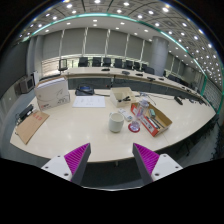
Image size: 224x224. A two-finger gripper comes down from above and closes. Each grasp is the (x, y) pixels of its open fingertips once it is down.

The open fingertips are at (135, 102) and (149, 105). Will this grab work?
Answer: Yes

